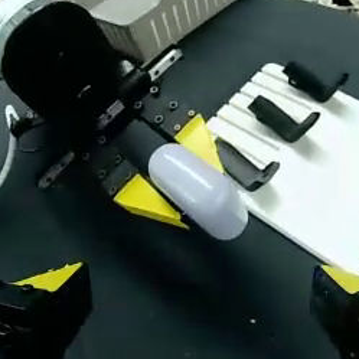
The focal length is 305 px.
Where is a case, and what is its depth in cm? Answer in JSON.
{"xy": [196, 194], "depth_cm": 12.7}
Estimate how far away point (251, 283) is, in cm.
22.0
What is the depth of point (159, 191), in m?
0.151
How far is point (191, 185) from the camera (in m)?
0.129
